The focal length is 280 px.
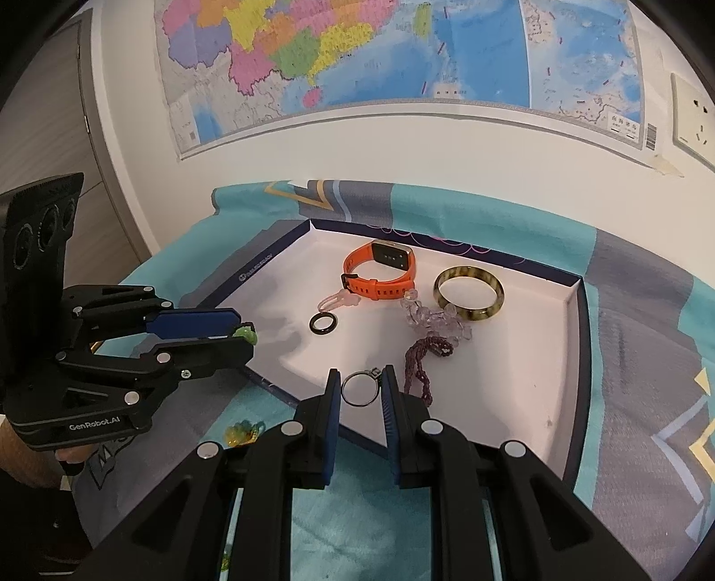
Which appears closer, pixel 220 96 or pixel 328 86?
pixel 328 86

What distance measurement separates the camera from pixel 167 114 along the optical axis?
1.487 ft

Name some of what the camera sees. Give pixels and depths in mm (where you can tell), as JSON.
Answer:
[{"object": "thin silver ring", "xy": [360, 389]}, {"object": "small yellow-green trinket", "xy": [241, 432], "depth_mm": 154}]

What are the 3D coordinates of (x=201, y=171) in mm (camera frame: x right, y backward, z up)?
(-392, -537, 341)

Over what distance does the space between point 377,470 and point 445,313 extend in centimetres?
11.8

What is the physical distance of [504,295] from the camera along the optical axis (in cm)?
21.6

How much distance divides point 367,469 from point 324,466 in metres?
0.085

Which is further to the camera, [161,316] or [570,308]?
[570,308]

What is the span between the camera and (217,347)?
0.126m

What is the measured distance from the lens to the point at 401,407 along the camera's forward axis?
0.090m

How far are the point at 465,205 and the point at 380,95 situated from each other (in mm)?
171

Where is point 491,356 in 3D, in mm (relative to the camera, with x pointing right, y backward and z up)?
(94, -178, -34)

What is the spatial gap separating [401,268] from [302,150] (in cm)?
26.5

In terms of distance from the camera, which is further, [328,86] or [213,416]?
[328,86]

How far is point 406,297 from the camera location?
0.226 metres

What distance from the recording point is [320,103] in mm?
297

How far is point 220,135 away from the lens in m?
0.427

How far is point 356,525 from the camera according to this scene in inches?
4.46
